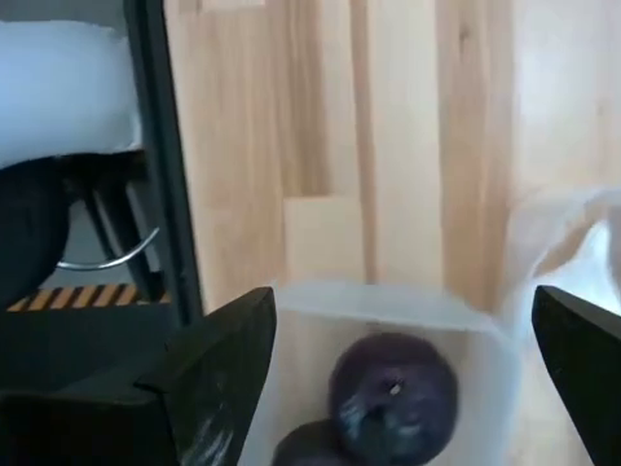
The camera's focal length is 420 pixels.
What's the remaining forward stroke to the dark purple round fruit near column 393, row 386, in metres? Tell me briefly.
0.066m in the pointing direction.
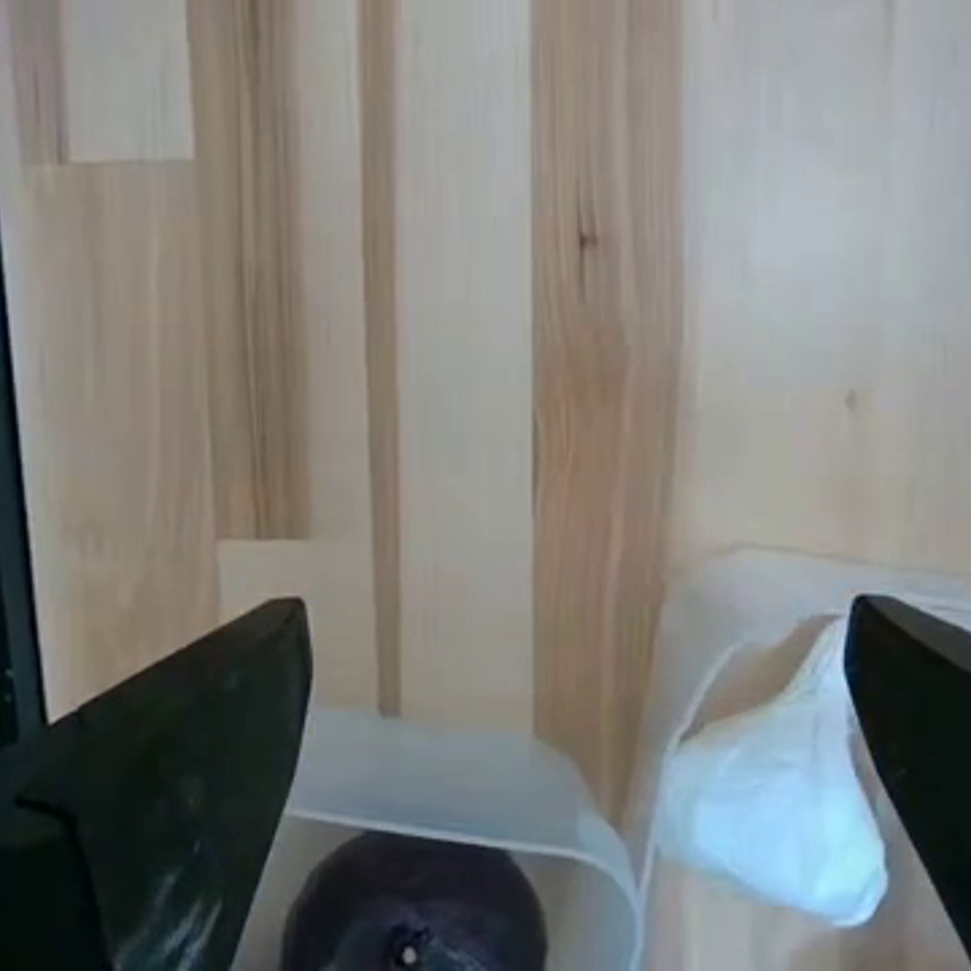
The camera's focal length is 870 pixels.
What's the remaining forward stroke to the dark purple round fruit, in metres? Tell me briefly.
0.065m in the pointing direction.
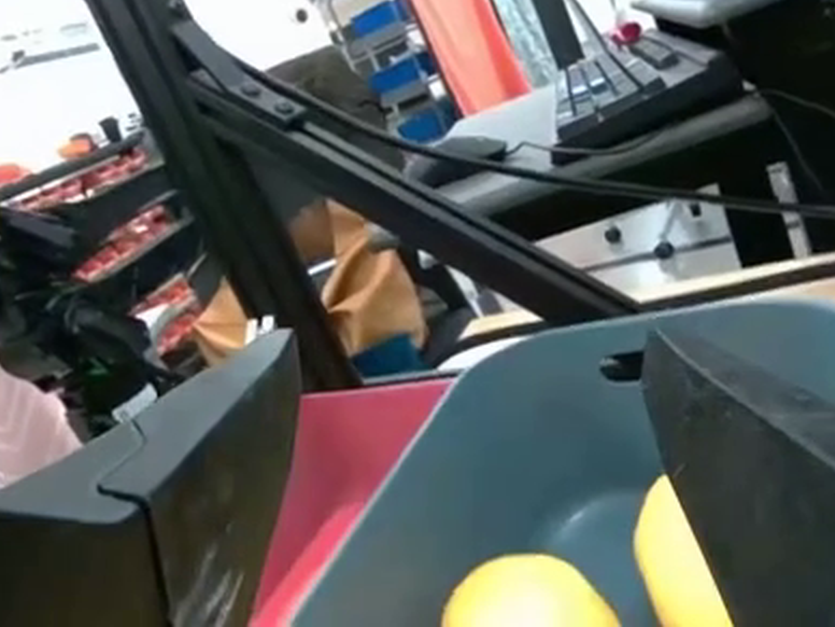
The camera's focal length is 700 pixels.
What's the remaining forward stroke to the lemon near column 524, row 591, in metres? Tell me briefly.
0.059m in the pointing direction.
